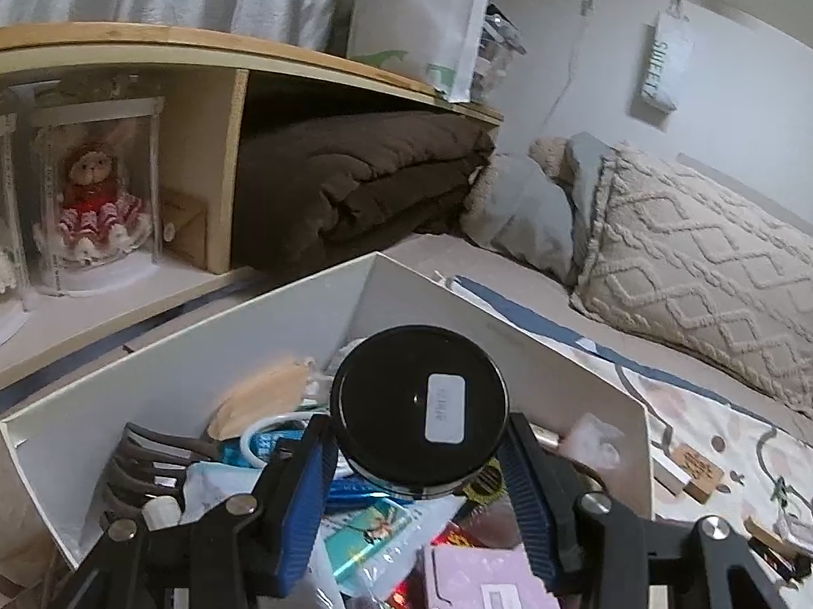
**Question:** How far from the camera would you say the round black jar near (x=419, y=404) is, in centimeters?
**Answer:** 10.6 cm.

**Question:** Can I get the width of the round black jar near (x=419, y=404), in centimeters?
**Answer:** 4.7 cm.

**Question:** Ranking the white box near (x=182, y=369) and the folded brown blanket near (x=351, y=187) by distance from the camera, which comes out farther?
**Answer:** The folded brown blanket.

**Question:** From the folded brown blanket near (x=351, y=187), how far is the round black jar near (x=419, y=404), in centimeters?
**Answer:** 44.6 cm.

